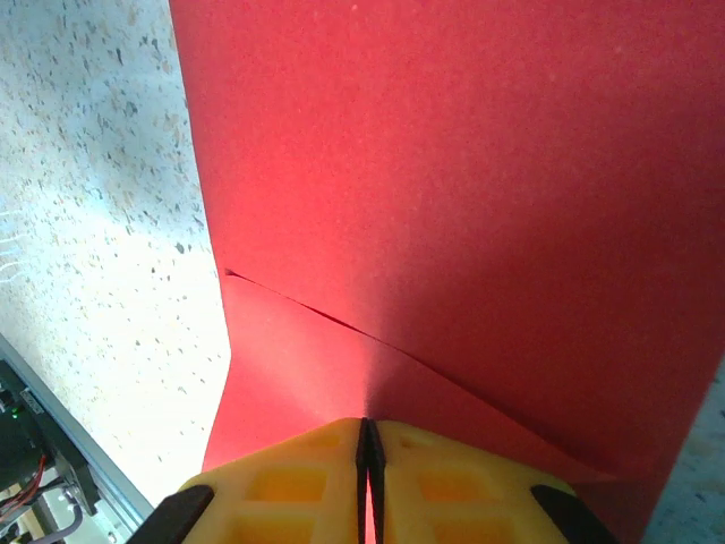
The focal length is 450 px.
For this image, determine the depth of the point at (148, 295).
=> It's roughly 146 mm from the lens.
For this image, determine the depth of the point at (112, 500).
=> It's roughly 335 mm from the lens.
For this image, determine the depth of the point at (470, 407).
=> It's roughly 73 mm from the lens.
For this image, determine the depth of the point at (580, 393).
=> It's roughly 60 mm from the lens.
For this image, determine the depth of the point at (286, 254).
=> It's roughly 91 mm from the lens.
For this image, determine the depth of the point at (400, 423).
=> It's roughly 85 mm from the lens.
